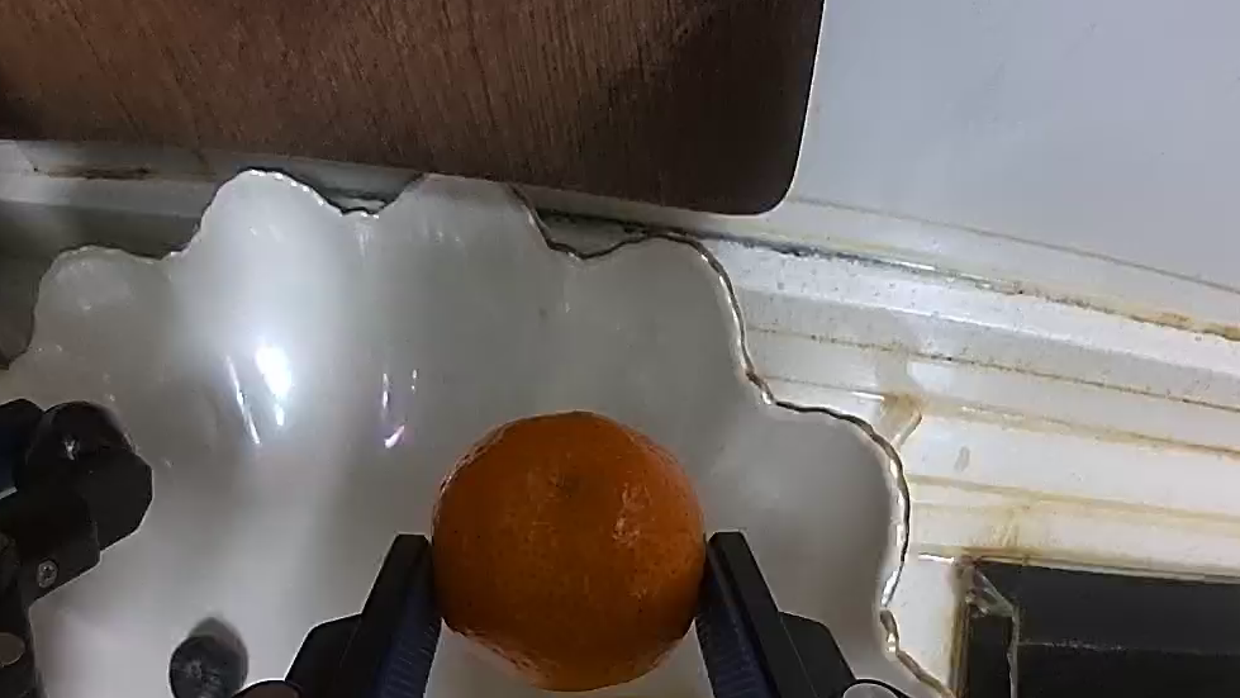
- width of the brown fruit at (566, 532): 41 millimetres
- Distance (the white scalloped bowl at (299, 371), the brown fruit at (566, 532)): 140 millimetres
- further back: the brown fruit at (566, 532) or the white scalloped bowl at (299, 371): The white scalloped bowl
